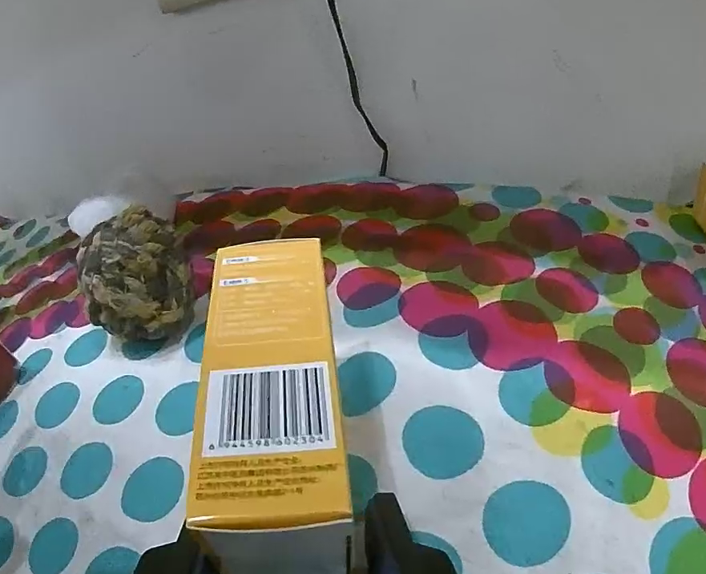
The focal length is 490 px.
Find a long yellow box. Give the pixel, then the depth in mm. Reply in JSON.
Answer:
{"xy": [268, 390], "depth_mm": 96}

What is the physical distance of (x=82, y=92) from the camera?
0.273 m

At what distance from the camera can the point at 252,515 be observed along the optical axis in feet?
0.248

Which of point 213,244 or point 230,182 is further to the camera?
point 230,182

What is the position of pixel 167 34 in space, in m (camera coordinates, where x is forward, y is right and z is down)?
(0.235, -0.096, -0.145)

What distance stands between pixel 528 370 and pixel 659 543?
69mm

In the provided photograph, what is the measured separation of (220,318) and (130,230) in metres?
0.091

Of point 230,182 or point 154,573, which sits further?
point 230,182

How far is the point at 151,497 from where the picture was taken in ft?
0.452

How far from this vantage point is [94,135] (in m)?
0.296

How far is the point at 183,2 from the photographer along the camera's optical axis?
8.57 inches

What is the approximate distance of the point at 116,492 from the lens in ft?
0.464

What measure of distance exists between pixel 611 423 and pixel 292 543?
0.102 m

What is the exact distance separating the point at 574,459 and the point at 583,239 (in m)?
0.107

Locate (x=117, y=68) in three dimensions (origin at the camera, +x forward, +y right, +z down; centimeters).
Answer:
(25.7, -13.6, -14.1)

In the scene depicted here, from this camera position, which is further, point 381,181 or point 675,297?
point 381,181

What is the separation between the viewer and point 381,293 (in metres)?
0.192

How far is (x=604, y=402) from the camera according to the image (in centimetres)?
13.6
